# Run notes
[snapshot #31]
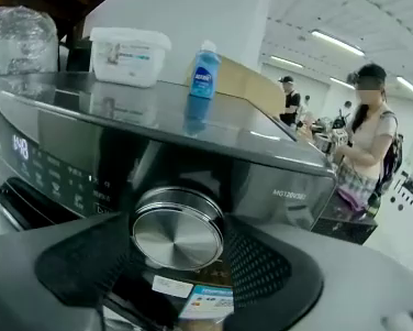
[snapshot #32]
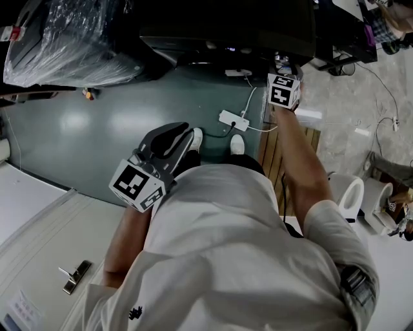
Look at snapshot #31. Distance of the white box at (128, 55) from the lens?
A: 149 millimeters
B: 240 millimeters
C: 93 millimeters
B
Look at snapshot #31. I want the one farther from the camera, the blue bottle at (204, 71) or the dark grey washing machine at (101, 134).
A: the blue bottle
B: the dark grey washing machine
A
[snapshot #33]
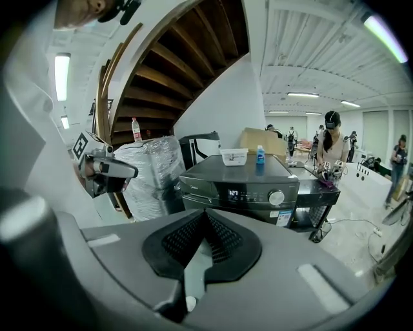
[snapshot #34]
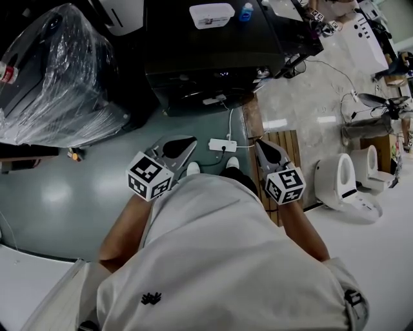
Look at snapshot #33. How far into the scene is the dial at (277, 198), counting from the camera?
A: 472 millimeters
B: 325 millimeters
B
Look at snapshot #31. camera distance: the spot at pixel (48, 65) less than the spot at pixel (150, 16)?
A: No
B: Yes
B
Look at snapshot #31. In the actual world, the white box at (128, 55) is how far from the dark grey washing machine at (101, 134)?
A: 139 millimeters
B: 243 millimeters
B
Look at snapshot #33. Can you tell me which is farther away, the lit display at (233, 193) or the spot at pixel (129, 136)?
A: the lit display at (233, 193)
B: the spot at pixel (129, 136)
B
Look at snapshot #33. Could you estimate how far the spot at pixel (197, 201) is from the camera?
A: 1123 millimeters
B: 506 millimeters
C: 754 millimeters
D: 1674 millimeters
B
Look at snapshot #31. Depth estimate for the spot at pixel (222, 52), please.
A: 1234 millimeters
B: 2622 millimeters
A
